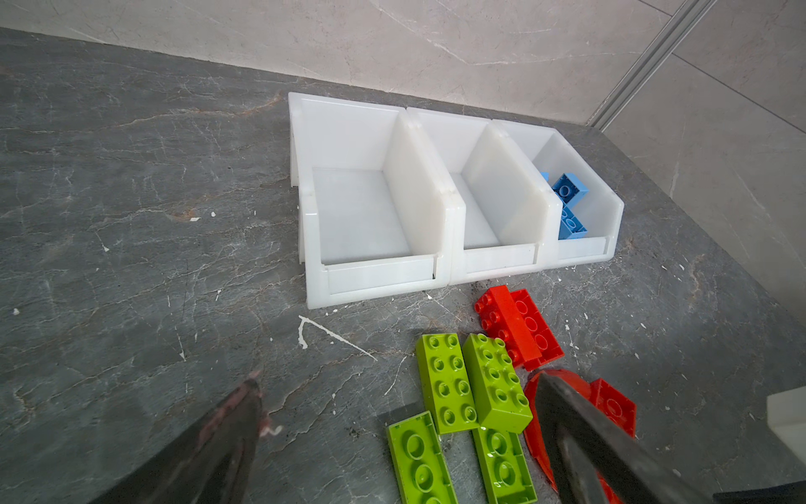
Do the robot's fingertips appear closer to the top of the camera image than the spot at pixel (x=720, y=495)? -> Yes.
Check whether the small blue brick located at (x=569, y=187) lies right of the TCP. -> Yes.
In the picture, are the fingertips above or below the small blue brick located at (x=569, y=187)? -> Below.
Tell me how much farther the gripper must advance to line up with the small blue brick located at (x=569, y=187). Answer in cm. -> Roughly 28.5 cm.
